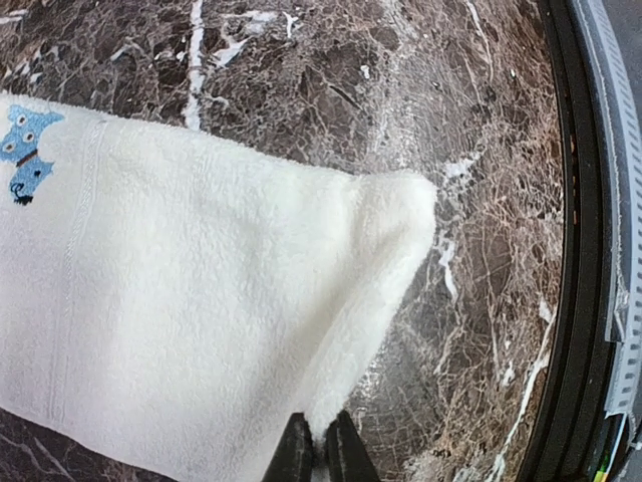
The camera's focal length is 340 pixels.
Prompt: Which one's further back, the spot at pixel (347, 166) or the spot at pixel (522, 88)?
Response: spot at pixel (522, 88)

Prompt: Say which is nearer to the lens: the spot at pixel (587, 169) or the spot at pixel (491, 244).
Response: spot at pixel (491, 244)

Prompt: Depth of the spot at pixel (466, 243) from the viewer, in inches? Leave out the unit.
Response: 6.0

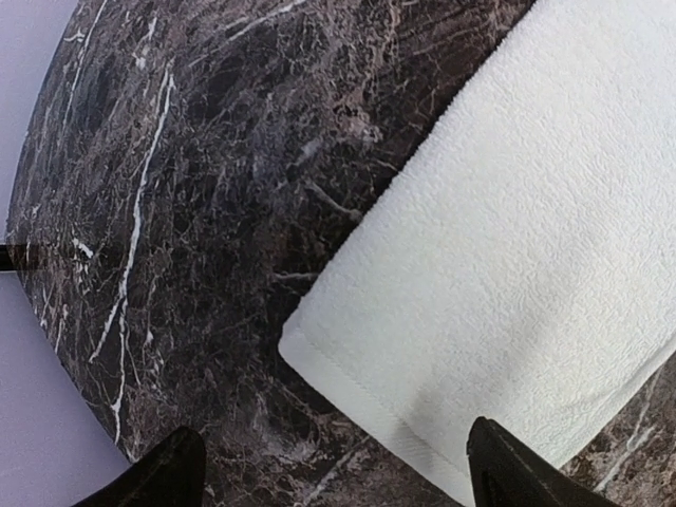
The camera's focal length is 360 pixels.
Prompt: Which one's further back, the spot at pixel (495, 131) or the spot at pixel (385, 190)?
Response: spot at pixel (385, 190)

Prompt: Say which is nearer to the lens: the spot at pixel (26, 261) or the spot at pixel (336, 239).
Response: spot at pixel (336, 239)

Prompt: Depth of the spot at pixel (47, 310) from the viewer, in inches? Leave out the unit.
Response: 11.2

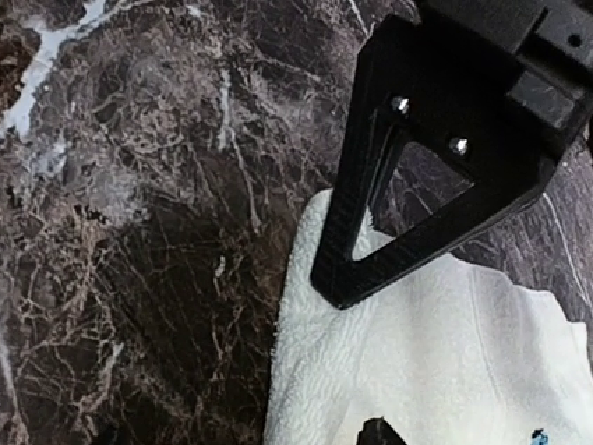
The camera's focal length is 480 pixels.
Prompt: Which one's further back, the spot at pixel (285, 193) or the spot at pixel (59, 382)?
Response: spot at pixel (285, 193)

Prompt: Say which is nearer to the lens: the spot at pixel (318, 268) or the spot at pixel (283, 215).
Response: spot at pixel (318, 268)

Prompt: Depth of the spot at pixel (226, 381) from the viewer, in inches? Leave out the unit.
Response: 5.9

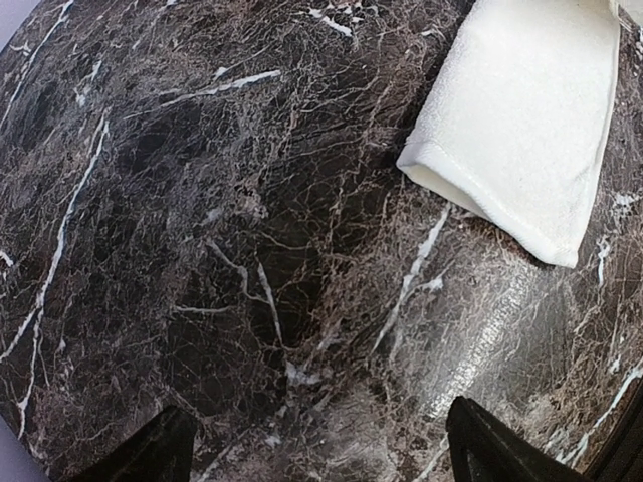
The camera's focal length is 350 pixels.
Prompt: Which one's further back, the spot at pixel (461, 164) or the spot at pixel (274, 45)?
Response: spot at pixel (274, 45)

Prompt: Depth of the spot at pixel (474, 345) from the viewer, in inches? Leave out the unit.
Response: 6.5

